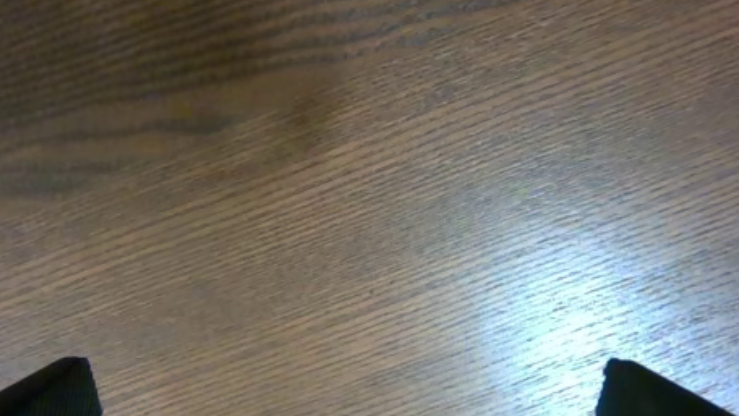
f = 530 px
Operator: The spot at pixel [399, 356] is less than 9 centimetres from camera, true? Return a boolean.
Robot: false
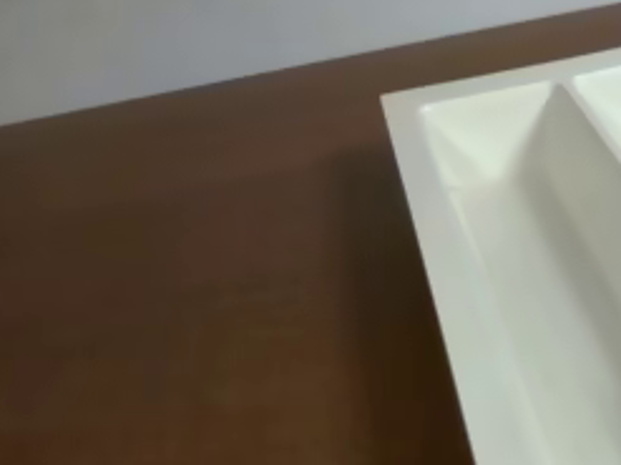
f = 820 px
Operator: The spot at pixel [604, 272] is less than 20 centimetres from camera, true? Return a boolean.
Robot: false
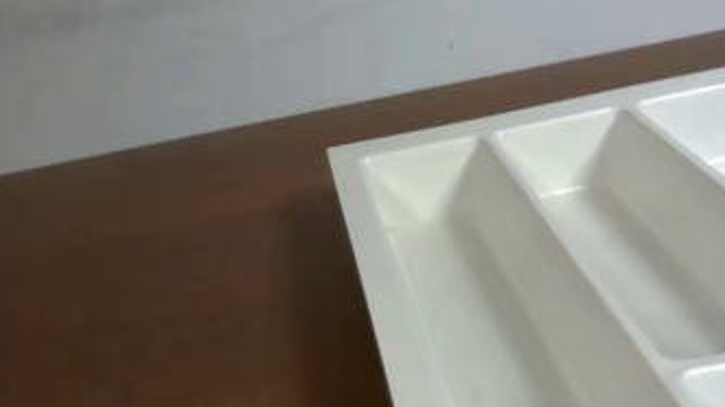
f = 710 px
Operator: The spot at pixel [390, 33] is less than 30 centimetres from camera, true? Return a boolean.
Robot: false
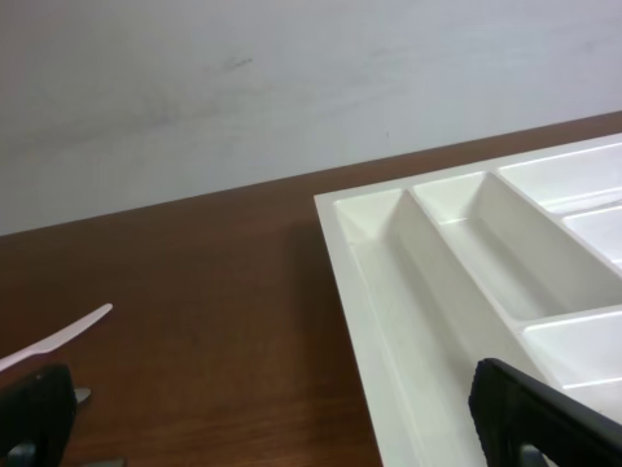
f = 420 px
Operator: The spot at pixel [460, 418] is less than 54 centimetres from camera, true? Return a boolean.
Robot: true
